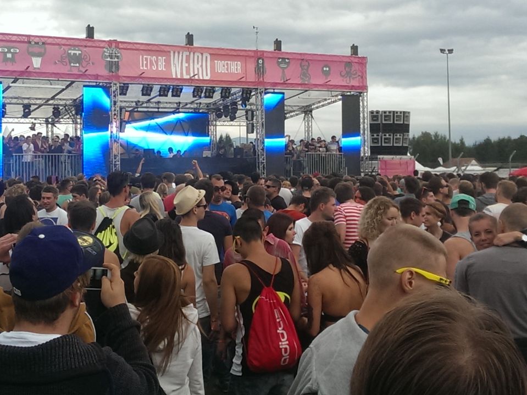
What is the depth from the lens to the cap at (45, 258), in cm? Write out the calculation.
Edge pixels: (9, 266), (90, 266)
True size parallel to the image plane ~ 21.3 cm
Apparent size = 90 - 9 = 81 px
Focal length ~ 840 px
Distance from the camera = focal length * true size / apparent size = 840 * 21.3 / 81 = 220.9 cm
